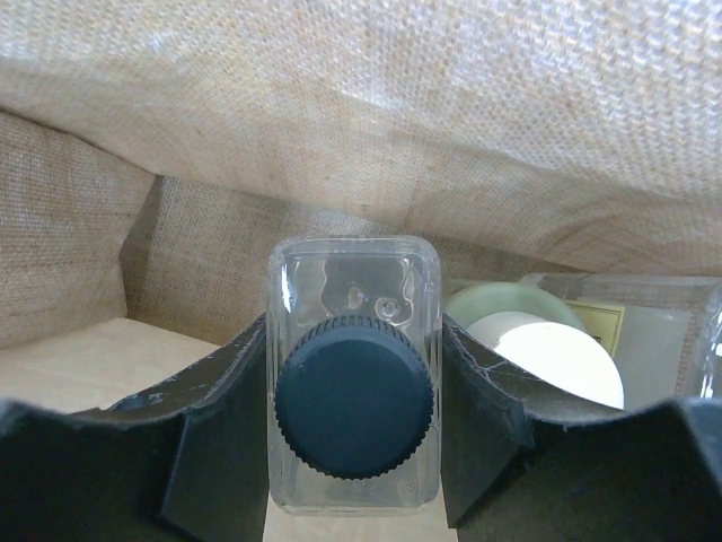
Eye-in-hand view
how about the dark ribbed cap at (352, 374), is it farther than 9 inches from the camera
no
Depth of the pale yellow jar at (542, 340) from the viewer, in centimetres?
14.2 centimetres
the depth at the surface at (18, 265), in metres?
0.180 metres
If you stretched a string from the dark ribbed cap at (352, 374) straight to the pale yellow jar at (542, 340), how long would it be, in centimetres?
7.7 centimetres
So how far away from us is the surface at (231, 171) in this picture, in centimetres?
24.4 centimetres
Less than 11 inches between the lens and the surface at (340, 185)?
yes
